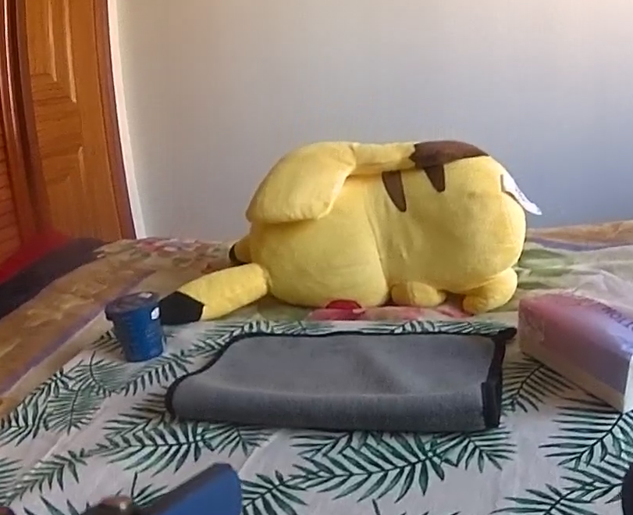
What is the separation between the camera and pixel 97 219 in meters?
1.954

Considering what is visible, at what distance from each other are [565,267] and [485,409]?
47.5 centimetres

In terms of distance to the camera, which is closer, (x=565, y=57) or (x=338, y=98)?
(x=565, y=57)

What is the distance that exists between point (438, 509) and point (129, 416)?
31.9cm

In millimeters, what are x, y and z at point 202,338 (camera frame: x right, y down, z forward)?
(-139, 94, 687)

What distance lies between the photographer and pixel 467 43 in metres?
1.600

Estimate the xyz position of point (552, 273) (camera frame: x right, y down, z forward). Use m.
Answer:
(0.338, 0.018, 0.788)

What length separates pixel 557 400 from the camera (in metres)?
0.451

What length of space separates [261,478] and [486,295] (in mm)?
433

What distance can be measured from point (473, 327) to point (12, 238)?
87.6cm

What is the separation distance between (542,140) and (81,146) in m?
1.501

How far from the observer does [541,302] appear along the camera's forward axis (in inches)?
20.20

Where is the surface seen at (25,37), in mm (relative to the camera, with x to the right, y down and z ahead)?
(-589, -438, 981)

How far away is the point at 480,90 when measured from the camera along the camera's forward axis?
162.9 centimetres

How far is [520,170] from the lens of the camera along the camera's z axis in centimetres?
165.1

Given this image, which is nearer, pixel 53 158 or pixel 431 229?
pixel 431 229

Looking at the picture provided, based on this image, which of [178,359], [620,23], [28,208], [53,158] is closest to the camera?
[178,359]

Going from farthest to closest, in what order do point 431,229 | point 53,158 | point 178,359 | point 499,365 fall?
1. point 53,158
2. point 431,229
3. point 178,359
4. point 499,365

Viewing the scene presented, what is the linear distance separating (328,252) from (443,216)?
0.156 meters

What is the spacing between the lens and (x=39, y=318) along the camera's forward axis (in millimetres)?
817

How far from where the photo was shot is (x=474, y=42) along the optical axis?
1.593 meters

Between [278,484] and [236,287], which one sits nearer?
[278,484]

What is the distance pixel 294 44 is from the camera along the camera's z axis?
1.783 m
